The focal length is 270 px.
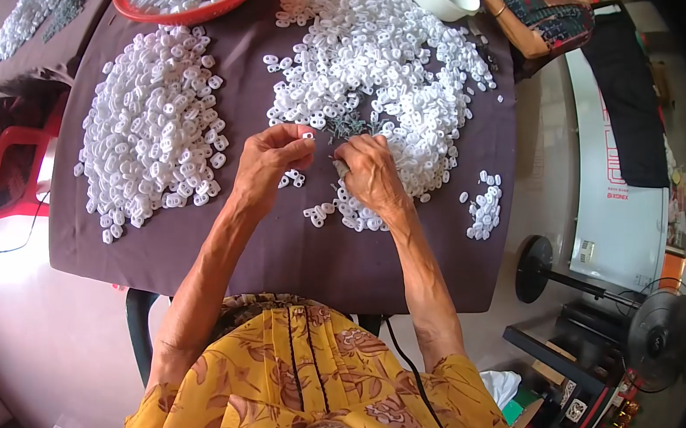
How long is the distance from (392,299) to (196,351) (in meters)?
0.32

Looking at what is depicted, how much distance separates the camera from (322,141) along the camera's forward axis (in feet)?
1.27

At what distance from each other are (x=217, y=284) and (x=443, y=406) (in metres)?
0.29

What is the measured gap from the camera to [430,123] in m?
0.42

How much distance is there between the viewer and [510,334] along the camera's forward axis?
1.25m

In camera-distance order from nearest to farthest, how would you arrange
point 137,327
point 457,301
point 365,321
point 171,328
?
point 171,328, point 137,327, point 365,321, point 457,301

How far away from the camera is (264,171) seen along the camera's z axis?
0.882 feet

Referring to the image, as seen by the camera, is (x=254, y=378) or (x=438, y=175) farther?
(x=438, y=175)

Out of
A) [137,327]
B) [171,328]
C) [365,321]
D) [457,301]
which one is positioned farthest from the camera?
[457,301]

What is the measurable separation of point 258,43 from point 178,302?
0.38 m

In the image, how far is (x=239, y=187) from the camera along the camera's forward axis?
0.27m

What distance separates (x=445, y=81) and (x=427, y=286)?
1.206ft

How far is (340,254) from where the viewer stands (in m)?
0.41

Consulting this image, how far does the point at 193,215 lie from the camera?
332 millimetres

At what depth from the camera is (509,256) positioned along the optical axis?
1.26m

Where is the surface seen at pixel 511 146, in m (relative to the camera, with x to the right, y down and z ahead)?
(0.392, -0.162, 0.519)

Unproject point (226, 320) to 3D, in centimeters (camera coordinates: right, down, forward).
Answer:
(-15.8, 14.6, 32.4)

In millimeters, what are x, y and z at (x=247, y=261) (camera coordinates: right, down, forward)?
(-137, 67, 367)

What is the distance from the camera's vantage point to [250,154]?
0.913 feet

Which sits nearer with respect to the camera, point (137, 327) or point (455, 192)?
point (137, 327)

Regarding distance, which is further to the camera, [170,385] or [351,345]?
[351,345]

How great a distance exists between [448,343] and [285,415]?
0.24m

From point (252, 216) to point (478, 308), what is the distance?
518 millimetres
